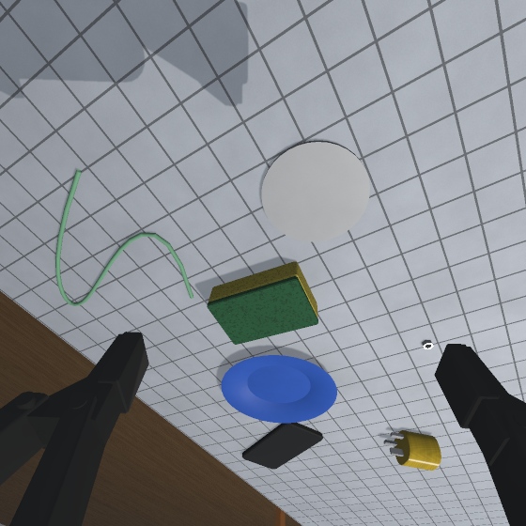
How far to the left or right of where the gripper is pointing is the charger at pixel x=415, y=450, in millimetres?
With respect to the gripper tips, the lateral displacement of the charger at pixel x=415, y=450 is 187 mm right.
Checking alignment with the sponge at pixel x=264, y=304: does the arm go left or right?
Horizontally, the sponge at pixel x=264, y=304 is offset from the gripper to the left.
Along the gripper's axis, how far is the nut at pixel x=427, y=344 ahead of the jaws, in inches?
To be level with the nut at pixel x=427, y=344, the gripper must still advance 7.2 in.
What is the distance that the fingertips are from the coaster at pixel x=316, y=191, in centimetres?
Measured from the fingertips, the coaster at pixel x=316, y=191 is 17.7 cm away.
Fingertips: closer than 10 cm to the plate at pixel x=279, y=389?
No.
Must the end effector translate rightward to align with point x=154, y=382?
No.
